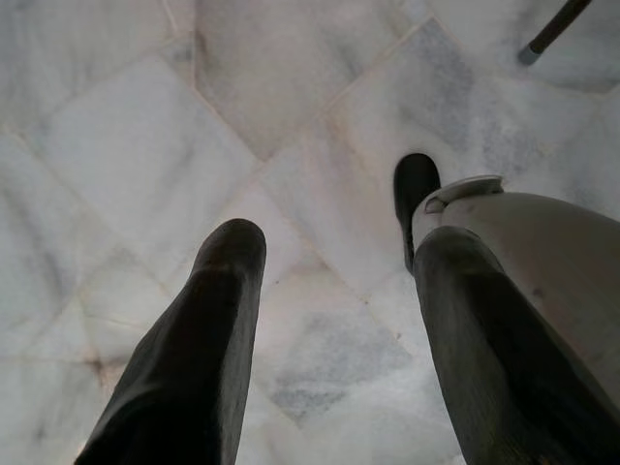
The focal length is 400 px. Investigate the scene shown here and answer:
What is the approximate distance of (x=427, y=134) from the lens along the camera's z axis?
0.606 m

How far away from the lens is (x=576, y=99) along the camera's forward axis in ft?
1.878

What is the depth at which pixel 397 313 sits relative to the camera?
658 mm

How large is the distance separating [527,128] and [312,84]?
13.12 inches

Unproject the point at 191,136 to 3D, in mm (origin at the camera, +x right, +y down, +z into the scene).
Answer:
(-204, -164, 657)

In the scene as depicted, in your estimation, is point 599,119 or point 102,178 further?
point 102,178

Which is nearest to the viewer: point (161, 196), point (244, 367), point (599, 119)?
point (244, 367)

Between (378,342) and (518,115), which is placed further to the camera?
(378,342)

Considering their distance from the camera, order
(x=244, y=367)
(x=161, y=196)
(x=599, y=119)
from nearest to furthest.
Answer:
(x=244, y=367) → (x=599, y=119) → (x=161, y=196)

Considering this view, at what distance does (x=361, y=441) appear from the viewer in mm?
707

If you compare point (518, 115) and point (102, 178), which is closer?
point (518, 115)

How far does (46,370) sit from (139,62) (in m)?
0.623

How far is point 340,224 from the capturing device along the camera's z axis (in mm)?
647

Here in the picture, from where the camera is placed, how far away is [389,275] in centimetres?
65.0

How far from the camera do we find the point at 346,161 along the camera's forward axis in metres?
0.629

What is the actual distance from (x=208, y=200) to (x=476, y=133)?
1.453ft

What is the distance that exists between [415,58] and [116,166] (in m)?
0.528

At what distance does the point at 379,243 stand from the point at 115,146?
483mm

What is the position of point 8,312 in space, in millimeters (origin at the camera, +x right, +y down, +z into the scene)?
(-602, 154, 773)

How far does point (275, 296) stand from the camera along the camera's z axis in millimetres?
685

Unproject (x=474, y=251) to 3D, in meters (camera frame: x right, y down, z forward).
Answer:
(0.034, 0.004, 0.084)

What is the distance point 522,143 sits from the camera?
591mm

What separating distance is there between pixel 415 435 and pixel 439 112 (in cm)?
54.7
